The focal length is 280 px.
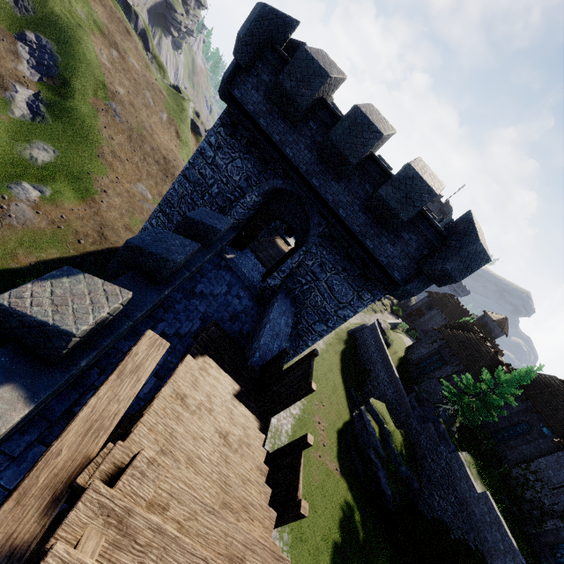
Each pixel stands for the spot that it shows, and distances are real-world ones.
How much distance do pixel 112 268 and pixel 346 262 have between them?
7.81 m

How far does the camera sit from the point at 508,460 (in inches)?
1056

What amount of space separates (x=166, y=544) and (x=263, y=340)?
715cm

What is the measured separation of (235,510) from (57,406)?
14.4 feet

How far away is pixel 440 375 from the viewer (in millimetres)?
32969

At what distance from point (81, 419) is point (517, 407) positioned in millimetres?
38383

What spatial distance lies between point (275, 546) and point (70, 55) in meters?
41.5

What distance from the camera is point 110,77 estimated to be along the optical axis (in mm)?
31250

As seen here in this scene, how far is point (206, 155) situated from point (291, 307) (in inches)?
293

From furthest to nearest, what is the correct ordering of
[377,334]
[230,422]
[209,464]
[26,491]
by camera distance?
[377,334] > [230,422] > [209,464] > [26,491]

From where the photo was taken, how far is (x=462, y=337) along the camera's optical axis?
112ft

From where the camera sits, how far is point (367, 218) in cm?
996

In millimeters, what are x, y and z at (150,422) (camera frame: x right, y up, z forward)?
(-1281, -1367, 2742)

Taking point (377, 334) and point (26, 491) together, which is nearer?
point (26, 491)

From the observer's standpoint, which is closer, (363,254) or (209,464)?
(209,464)

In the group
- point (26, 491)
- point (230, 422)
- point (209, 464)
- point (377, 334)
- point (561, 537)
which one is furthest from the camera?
point (377, 334)

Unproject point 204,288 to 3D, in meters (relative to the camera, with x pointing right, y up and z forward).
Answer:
(-2.80, -0.24, 10.12)

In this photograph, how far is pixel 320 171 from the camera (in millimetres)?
10156

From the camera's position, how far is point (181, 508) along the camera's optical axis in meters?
2.09

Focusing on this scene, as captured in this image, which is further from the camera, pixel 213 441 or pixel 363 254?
pixel 363 254

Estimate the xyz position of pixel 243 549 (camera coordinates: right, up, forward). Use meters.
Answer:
(-0.30, -2.10, 2.21)

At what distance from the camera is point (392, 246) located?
9898mm

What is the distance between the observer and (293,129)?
33.3 ft
